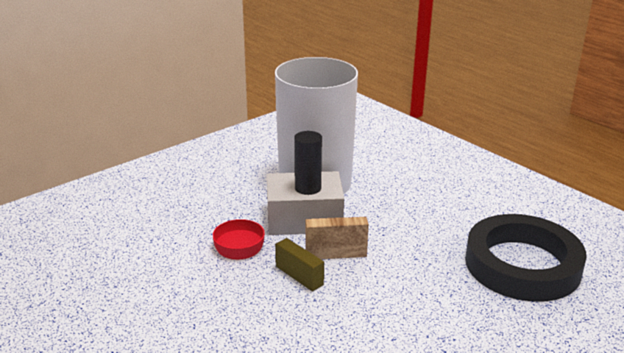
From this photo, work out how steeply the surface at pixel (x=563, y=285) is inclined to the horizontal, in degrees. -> 90°
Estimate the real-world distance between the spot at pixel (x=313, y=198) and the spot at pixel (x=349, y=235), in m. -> 0.06m
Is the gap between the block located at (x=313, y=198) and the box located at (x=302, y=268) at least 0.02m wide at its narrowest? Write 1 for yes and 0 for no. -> 1
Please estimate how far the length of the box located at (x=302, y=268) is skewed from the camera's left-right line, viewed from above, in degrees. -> 47°
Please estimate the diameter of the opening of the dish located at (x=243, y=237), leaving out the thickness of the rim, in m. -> 0.05m
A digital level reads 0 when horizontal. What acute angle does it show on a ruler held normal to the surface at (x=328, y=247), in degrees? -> 0°
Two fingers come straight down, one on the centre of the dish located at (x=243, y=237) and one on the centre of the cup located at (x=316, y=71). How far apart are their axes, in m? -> 0.15m
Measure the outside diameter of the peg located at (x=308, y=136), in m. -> 0.03m
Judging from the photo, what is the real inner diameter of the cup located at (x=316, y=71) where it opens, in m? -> 0.09m
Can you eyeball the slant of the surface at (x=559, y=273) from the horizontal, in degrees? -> 0°
